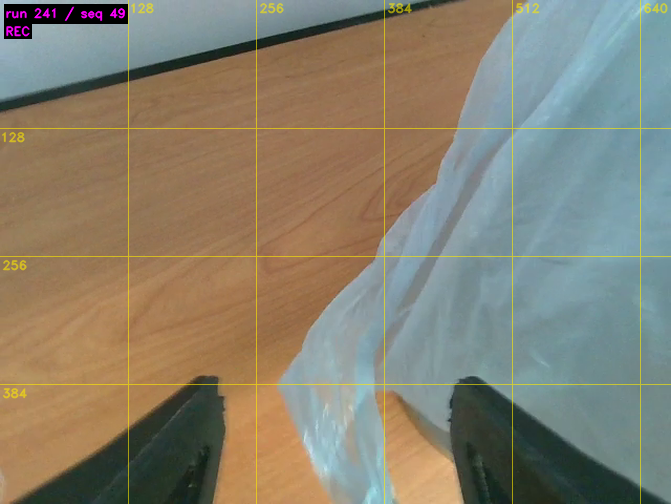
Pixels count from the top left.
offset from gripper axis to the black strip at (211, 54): 0.124 metres left / 0.082 metres up
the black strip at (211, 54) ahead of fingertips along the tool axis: 0.371 metres
